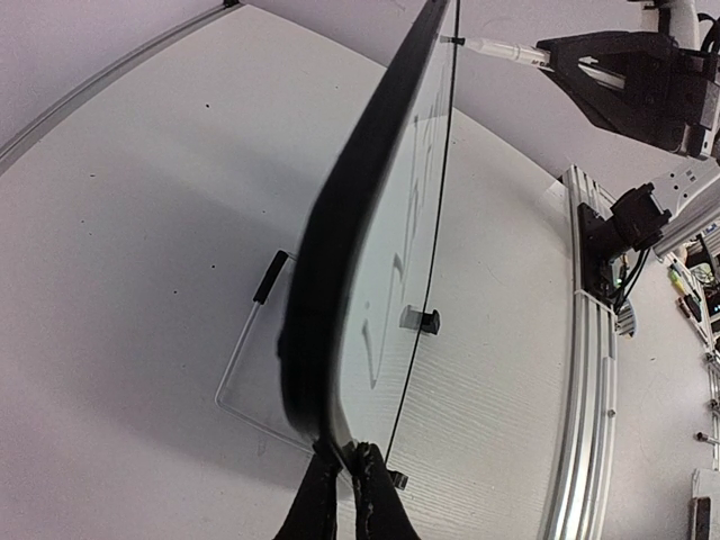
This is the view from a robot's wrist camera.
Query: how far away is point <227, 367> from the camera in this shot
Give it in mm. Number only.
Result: 296
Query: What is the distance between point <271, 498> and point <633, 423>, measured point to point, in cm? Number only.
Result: 50.2
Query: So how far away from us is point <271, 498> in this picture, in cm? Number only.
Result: 25.5
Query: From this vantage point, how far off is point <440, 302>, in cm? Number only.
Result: 40.4
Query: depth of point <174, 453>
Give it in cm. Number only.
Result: 24.6
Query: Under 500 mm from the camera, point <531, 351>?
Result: yep
